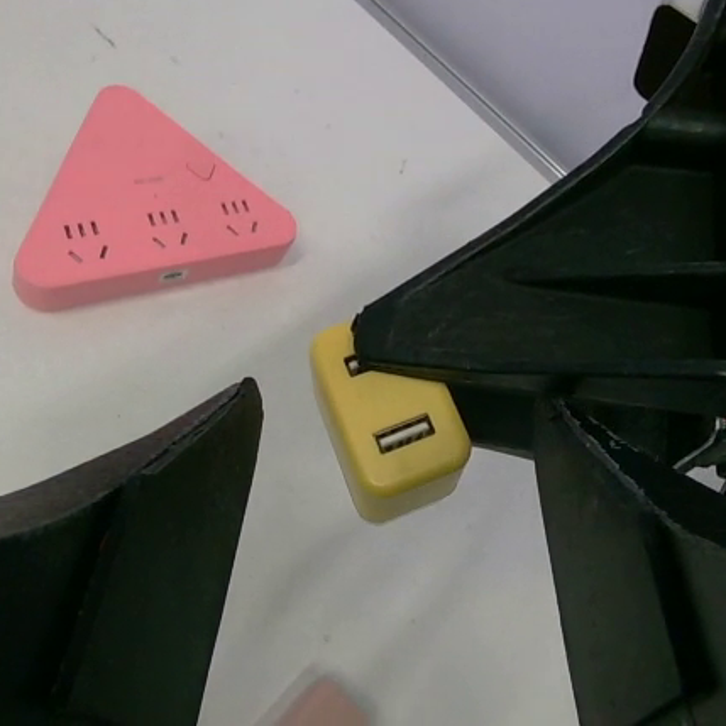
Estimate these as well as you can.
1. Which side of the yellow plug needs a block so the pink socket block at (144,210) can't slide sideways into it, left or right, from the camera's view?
left
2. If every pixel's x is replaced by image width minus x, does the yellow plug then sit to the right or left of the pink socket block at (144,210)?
left
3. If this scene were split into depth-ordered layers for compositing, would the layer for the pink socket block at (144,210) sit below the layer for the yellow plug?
yes
